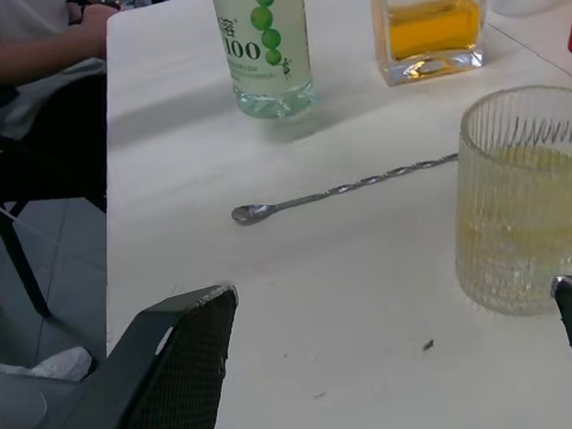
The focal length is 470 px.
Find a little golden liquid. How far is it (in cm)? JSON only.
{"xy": [438, 25], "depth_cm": 39.6}
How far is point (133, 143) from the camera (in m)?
0.405
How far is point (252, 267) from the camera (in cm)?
29.0
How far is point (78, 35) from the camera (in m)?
0.899
